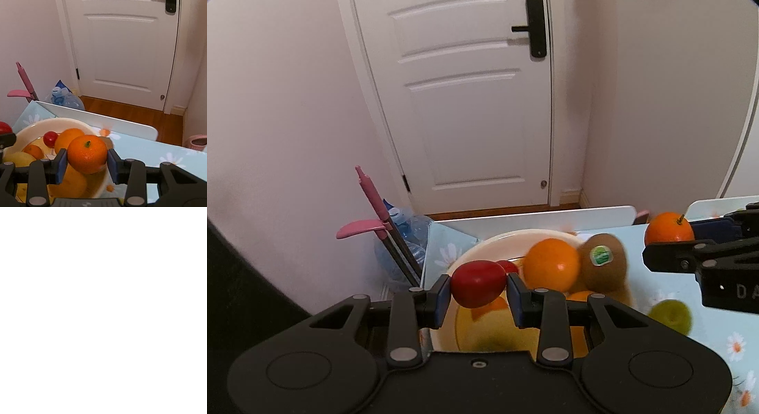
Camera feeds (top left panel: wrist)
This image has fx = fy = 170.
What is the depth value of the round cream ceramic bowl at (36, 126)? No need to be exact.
331 millimetres
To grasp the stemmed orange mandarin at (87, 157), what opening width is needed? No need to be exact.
32 millimetres
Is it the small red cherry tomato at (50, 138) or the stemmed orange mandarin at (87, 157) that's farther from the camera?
the small red cherry tomato
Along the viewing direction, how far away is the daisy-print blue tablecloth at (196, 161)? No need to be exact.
254 millimetres
